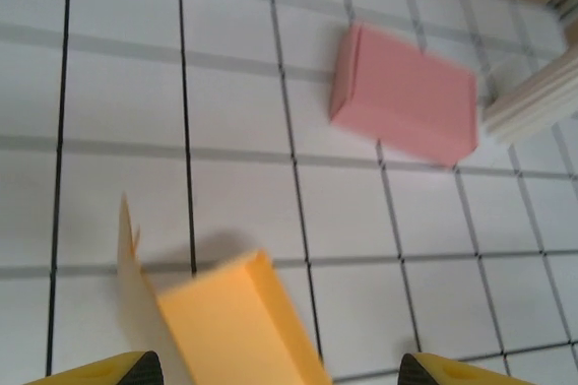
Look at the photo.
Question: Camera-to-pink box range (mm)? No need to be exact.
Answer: approximately 398mm

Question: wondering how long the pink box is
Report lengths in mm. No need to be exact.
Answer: approximately 158mm

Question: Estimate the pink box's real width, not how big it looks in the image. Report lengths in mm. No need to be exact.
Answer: approximately 108mm

